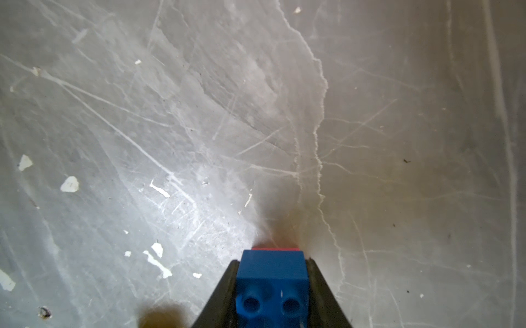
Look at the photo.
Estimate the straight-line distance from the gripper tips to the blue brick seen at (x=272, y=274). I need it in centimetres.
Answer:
2
